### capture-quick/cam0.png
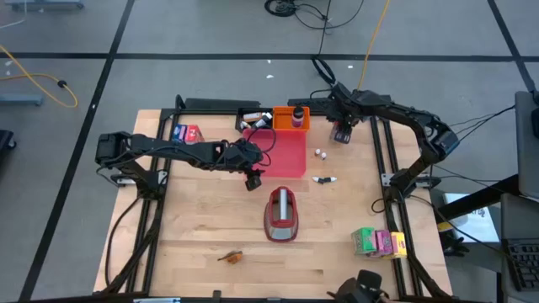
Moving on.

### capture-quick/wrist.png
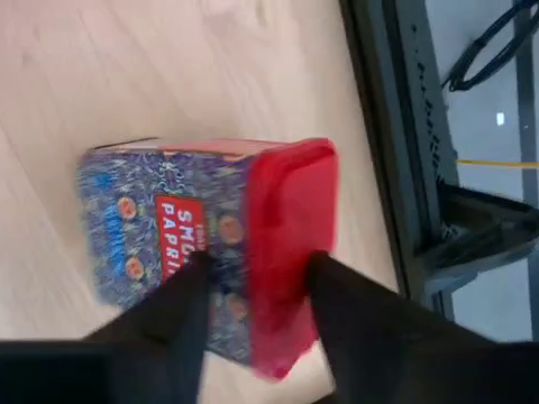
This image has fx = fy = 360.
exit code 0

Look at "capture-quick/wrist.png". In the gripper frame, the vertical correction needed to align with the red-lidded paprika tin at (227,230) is 1.7 centimetres up.
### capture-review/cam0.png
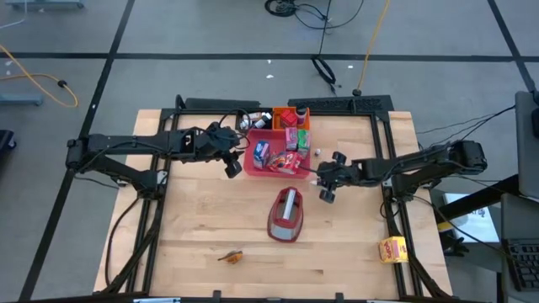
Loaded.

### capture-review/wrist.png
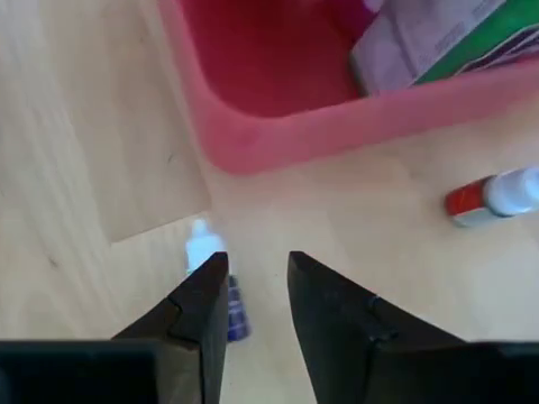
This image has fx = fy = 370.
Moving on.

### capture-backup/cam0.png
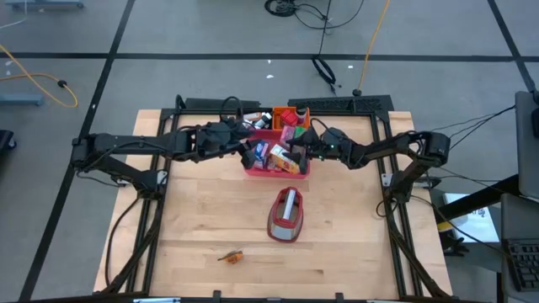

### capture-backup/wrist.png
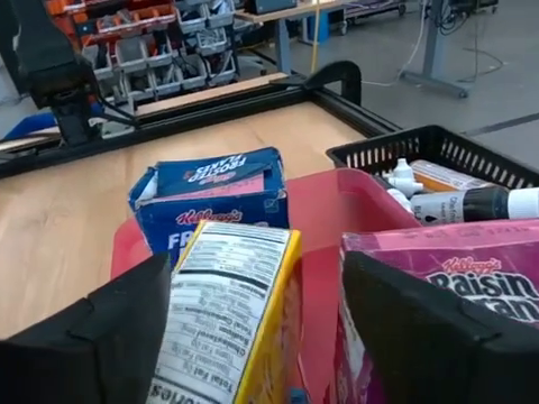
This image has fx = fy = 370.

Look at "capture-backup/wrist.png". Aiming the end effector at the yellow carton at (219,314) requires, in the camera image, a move down.
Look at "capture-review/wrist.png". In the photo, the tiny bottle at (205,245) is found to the left of the gripper.
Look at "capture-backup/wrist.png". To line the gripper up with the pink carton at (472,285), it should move 6.2 centimetres right and 0.3 centimetres down.
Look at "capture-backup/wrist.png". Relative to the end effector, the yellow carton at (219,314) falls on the left.
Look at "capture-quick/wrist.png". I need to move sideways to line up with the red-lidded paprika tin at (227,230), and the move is 0.9 centimetres left.
